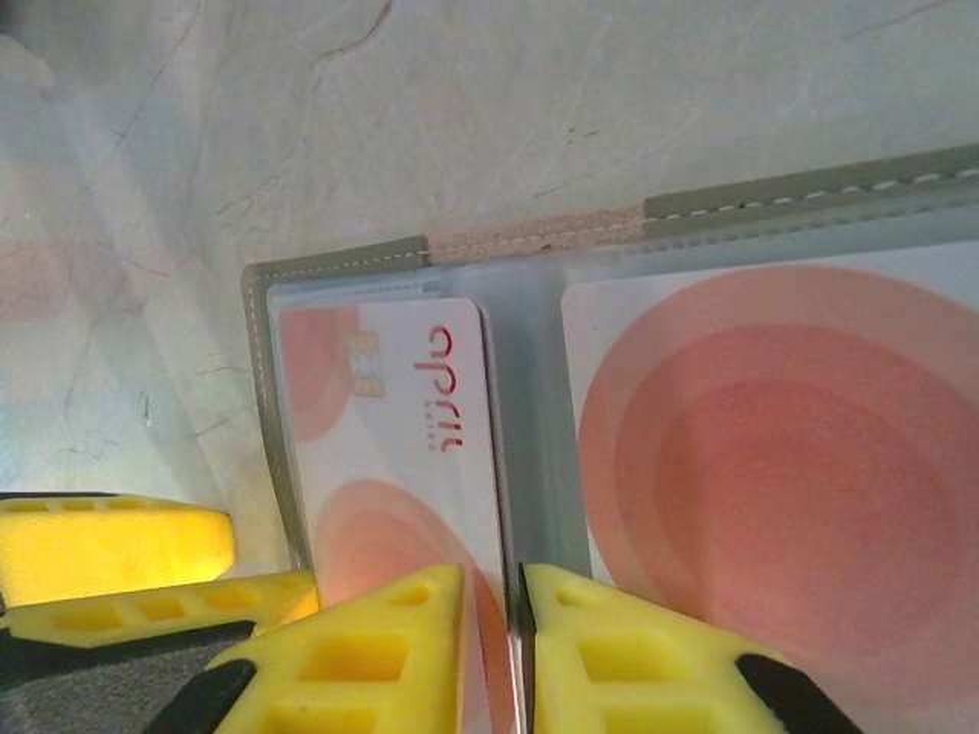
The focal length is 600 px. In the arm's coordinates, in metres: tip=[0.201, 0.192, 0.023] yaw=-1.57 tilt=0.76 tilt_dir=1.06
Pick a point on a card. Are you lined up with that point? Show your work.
Card: at (776, 416)
Where the gripper would land if lowered vertically: (500, 590)
Offset right in the picture ≈ 0.037 m
Offset up in the picture ≈ 0.031 m
Picture right, in the arm's axes = (cos(yaw), sin(yaw)) = (cos(-1.57), sin(-1.57)) = (0.001, -1.000)
Picture up, in the arm's axes = (-sin(yaw), cos(yaw)) = (1.000, 0.001)
Move = offset right × picture right + offset up × picture up = 0.037 × (0.001, -1.000) + 0.031 × (1.000, 0.001) = (0.031, -0.037) m
Target = tip + move = (0.201, 0.192) + (0.031, -0.037) = (0.232, 0.155) m
Length of the move = √(0.031² + (-0.037)²) = 0.048 m
Lined up (within 0.02 m)? 0.048 ≥ 0.02, so no
